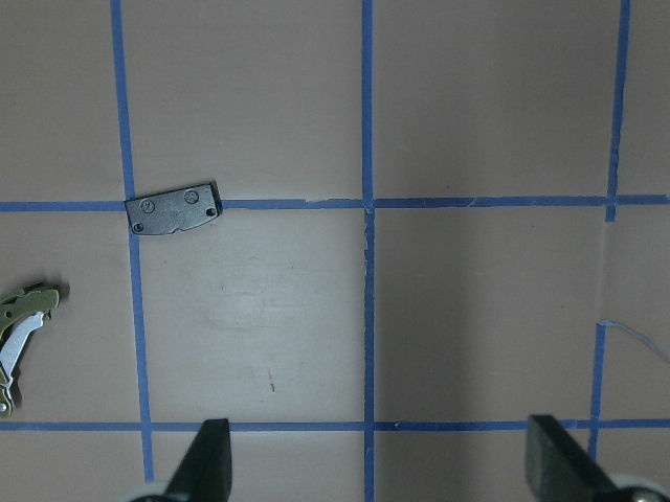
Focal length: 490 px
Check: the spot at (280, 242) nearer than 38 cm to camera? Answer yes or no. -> no
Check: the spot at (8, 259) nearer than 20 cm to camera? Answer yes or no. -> no
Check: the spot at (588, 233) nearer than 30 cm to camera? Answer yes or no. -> no
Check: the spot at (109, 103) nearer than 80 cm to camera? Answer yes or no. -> yes
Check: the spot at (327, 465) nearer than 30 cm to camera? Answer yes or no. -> no
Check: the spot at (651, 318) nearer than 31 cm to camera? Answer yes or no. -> no
